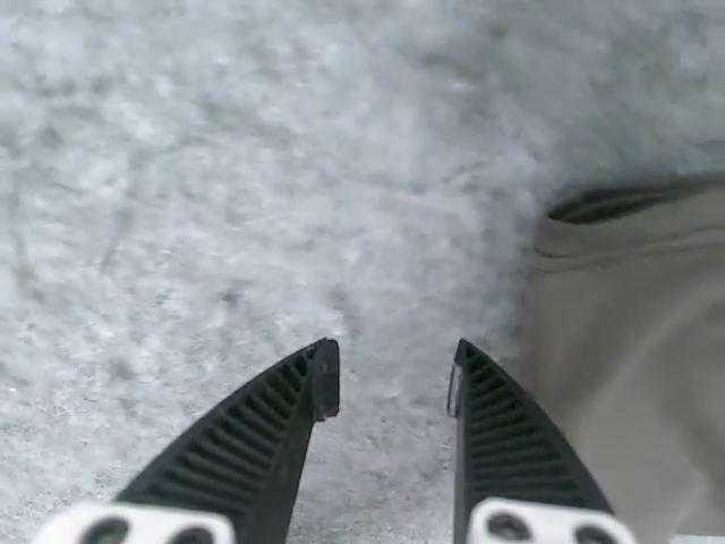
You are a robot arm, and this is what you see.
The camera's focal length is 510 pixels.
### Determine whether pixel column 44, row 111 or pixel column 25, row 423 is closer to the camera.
The closer one is pixel column 44, row 111.

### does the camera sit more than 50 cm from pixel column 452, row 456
no

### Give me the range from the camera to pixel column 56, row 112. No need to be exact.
16 cm from the camera.

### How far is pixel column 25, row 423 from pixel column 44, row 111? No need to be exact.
The distance is about 15 cm.

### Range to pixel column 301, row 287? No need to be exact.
Its depth is about 19 cm.

